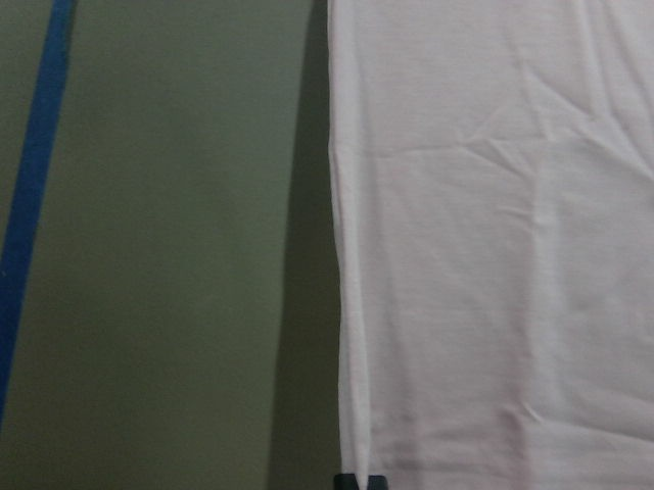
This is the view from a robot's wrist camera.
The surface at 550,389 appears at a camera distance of 20 cm.
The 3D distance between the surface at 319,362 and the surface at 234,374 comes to 3 cm.
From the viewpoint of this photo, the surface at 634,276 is 21 cm away.
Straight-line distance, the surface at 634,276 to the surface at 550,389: 6 cm.
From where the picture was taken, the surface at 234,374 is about 18 cm away.
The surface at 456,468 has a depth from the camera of 19 cm.
